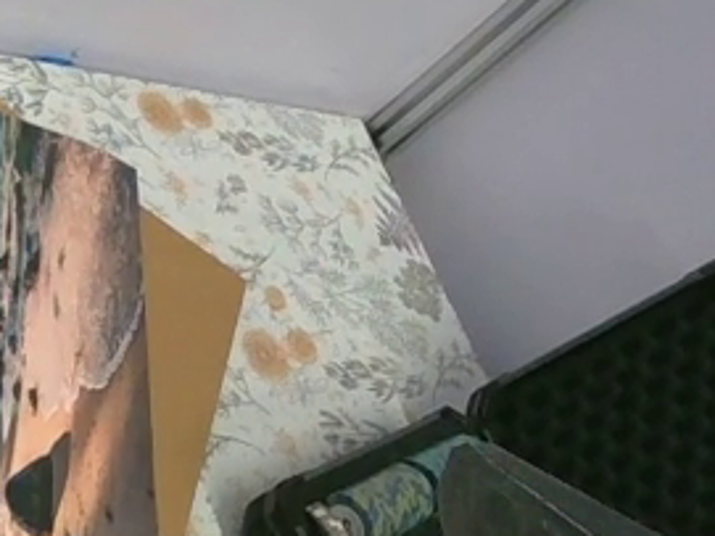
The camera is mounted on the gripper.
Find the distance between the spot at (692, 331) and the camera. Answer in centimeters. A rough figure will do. 82 cm.
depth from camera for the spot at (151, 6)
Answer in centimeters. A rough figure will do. 79 cm.
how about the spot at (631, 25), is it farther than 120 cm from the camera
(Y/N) N.
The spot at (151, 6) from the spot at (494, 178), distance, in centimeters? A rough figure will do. 37 cm.
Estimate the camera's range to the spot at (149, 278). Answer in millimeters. 721 mm.
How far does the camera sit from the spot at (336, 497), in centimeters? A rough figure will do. 65 cm.
